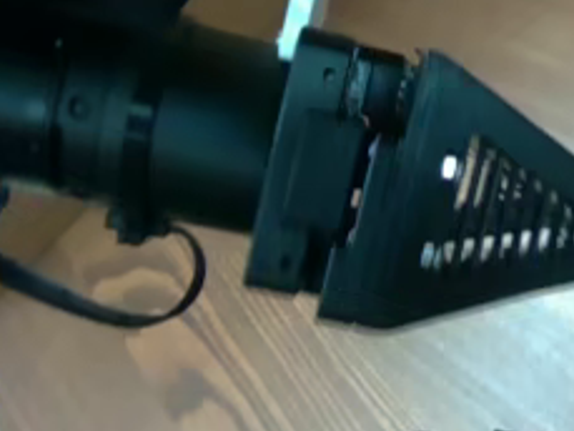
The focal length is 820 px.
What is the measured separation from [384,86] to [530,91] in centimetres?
56.1

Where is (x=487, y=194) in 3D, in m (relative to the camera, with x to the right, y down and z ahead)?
(0.048, -0.005, 0.189)

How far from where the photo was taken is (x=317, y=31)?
19.2 centimetres

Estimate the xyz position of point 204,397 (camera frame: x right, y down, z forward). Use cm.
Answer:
(-6.5, 15.5, 73.7)

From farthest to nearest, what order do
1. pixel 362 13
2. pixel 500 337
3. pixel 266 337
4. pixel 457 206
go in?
pixel 362 13 > pixel 266 337 > pixel 500 337 > pixel 457 206

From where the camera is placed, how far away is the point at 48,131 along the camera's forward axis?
0.717 feet

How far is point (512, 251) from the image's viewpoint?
19.3cm

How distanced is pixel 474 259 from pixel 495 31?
2.091 ft

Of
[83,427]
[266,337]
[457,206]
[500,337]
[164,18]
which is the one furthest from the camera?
[83,427]

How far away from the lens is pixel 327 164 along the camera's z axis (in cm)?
19.1

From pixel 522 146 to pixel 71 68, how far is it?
0.114 metres

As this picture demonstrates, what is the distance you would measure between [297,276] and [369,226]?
2.2cm

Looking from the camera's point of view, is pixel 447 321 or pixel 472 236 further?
pixel 447 321

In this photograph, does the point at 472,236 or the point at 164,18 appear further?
the point at 164,18

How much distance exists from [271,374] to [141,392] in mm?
140

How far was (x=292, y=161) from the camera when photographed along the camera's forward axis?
191 millimetres

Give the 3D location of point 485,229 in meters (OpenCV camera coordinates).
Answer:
(0.048, 0.003, 0.191)

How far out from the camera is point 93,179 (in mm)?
223

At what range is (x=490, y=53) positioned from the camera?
0.764 meters

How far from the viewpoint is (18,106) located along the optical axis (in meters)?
0.218

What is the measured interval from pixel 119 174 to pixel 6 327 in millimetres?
781

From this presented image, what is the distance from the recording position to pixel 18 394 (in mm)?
879

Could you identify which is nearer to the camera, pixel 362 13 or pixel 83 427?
pixel 83 427
